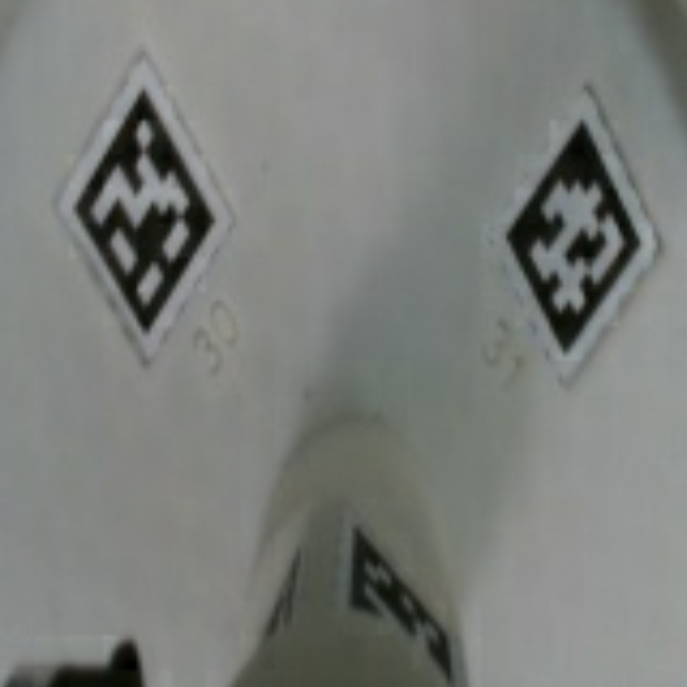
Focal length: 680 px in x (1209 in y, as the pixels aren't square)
Which is closer: the spot at (478, 234), the leg at pixel (349, 633)? Answer: the leg at pixel (349, 633)
Measure how far the disc at pixel (371, 139) and the leg at pixel (349, 633) are from each other. No need to be exact. Answer: 66 mm
Could you tell me how far apart the spot at (195, 573) and the spot at (358, 513) really are? No need to be exact. Answer: 50 mm
